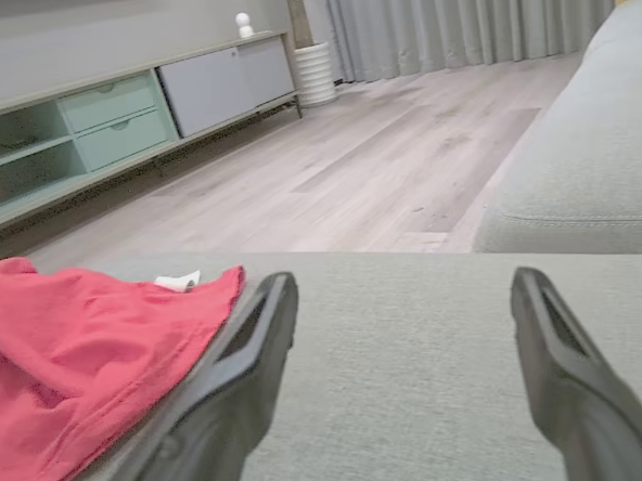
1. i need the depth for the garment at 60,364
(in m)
0.37
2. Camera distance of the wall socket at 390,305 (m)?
not in frame
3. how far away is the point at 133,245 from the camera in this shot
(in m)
1.84
